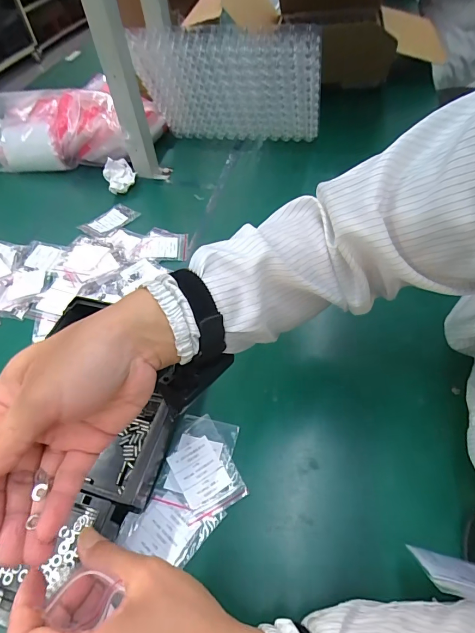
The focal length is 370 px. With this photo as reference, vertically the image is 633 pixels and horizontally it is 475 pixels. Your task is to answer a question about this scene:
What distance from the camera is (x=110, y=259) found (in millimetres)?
598

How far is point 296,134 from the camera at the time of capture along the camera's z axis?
74.2 centimetres

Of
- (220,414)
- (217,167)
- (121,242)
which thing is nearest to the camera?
(220,414)

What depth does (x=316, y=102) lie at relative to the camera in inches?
25.99

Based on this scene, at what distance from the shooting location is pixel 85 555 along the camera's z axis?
10.17 inches

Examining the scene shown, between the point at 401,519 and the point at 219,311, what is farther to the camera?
the point at 401,519

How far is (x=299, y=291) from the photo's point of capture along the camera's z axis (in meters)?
0.320

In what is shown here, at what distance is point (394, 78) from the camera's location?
838 millimetres

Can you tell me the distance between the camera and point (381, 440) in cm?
40.8

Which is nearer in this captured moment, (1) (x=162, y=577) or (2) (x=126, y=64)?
(1) (x=162, y=577)

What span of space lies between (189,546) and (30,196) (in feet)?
2.400

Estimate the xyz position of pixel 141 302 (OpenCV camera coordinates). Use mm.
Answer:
(-68, -10, 258)

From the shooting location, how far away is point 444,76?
4.239 feet

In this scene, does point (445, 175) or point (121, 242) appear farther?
point (121, 242)

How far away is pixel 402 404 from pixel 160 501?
0.295m

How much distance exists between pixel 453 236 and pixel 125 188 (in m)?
0.633

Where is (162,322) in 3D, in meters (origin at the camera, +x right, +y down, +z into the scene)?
(-0.054, 0.004, 0.261)

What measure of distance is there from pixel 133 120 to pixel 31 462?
0.659 meters

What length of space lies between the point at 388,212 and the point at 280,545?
12.82 inches

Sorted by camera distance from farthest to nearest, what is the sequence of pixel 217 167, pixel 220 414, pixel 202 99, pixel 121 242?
1. pixel 217 167
2. pixel 202 99
3. pixel 121 242
4. pixel 220 414

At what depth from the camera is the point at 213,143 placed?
808 millimetres

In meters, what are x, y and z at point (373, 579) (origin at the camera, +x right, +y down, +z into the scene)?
(0.127, 0.245, 0.341)

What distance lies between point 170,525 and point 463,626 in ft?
0.830
